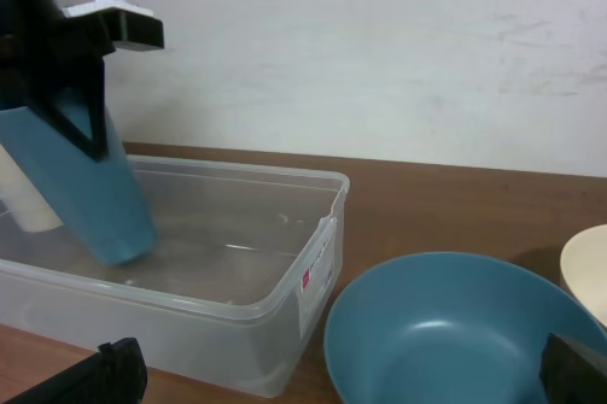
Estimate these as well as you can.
- Which way along the image's horizontal axis does the blue bowl at pixel [442, 321] need to go to meet the blue cup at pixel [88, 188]? Reply with left or right.
= left
- On which side of the container at pixel [209, 315] do the gripper's jaws appear in the photo, left or right?
= right
- Against the container at pixel [209, 315] as a reference, what is the depth of the blue cup relative to the camera? Answer farther or closer.
= farther
- The blue bowl at pixel [442, 321] is the goal: which vertical direction on screen gets the blue cup there?
= down
